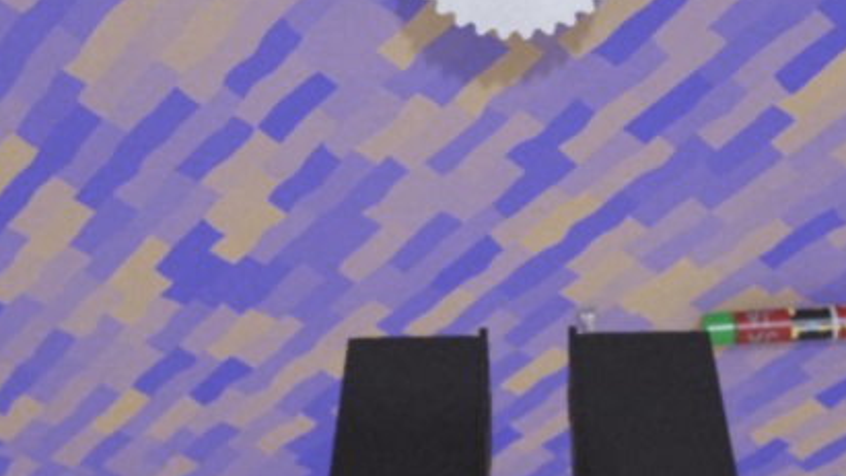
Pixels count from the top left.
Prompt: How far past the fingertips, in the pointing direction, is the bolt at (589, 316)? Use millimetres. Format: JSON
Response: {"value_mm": 155}

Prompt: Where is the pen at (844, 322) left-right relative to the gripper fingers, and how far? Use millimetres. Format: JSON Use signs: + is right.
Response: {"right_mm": 107}

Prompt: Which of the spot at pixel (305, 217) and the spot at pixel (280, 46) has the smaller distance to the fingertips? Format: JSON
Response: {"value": "spot at pixel (280, 46)"}

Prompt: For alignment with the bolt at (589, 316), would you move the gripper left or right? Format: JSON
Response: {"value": "right"}

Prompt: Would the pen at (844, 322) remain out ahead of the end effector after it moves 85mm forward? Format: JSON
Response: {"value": true}

